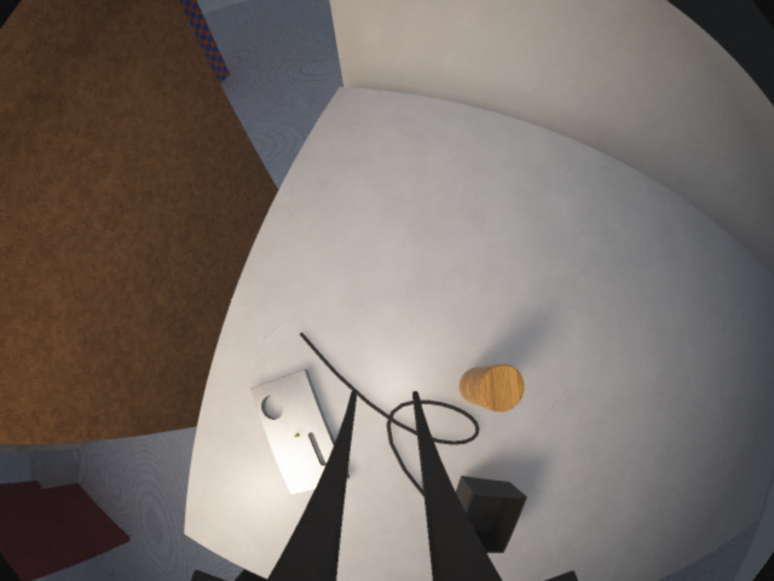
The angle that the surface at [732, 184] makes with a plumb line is 0°.
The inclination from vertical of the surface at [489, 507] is 90°.
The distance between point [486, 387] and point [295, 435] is 7.4 inches.
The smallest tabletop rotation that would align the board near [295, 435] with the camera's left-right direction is 68°.
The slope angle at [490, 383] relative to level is 1°.
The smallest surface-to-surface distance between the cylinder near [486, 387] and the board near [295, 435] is 5.5 inches.
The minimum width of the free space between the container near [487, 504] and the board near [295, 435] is 4.4 inches.
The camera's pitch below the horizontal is 73°.
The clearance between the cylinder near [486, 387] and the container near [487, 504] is 3.2 inches.
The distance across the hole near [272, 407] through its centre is 1.0 inches.
